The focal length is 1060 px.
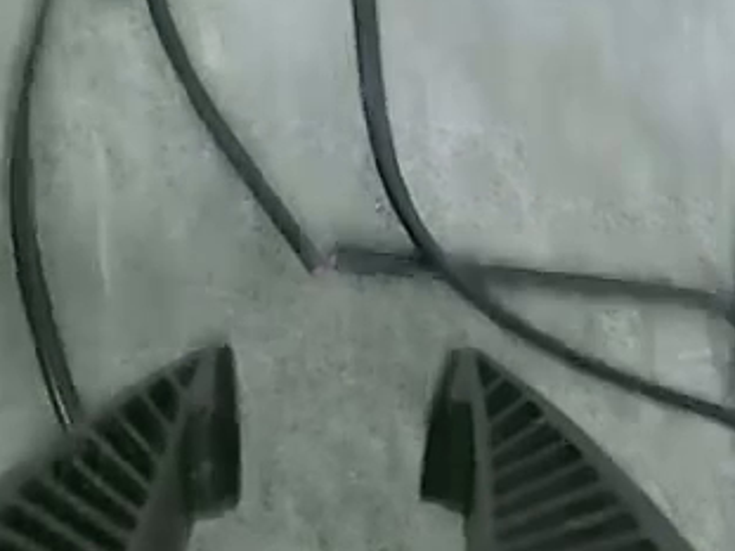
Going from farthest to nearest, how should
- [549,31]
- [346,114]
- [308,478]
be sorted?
[549,31] → [346,114] → [308,478]

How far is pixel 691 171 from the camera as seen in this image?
8.65 inches

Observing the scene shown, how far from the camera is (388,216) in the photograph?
190 mm

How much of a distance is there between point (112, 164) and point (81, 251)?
1.6cm

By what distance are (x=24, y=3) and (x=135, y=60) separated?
2.1 centimetres

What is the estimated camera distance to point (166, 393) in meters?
0.126

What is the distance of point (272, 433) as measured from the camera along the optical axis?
0.170m

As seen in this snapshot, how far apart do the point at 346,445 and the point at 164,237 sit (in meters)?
0.044

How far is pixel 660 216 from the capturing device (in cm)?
21.3

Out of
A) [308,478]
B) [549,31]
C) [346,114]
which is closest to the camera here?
[308,478]

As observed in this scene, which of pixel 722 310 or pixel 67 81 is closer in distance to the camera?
pixel 67 81

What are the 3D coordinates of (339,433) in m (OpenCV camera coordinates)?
(-0.005, 0.025, 0.174)

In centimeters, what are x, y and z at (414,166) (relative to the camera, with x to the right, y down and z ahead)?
(0.9, -2.0, 19.5)

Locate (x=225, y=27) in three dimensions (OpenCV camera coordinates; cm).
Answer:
(-2.6, -4.5, 18.8)

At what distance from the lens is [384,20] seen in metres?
0.203

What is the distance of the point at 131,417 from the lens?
0.397 feet

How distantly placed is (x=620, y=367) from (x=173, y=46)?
99mm

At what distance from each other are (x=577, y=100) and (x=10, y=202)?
0.113 metres

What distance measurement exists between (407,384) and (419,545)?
2.5 centimetres

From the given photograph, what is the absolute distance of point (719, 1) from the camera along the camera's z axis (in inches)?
9.40

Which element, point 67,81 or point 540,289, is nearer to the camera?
point 67,81

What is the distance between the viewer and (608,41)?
8.76 inches

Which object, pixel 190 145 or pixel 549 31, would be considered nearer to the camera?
pixel 190 145
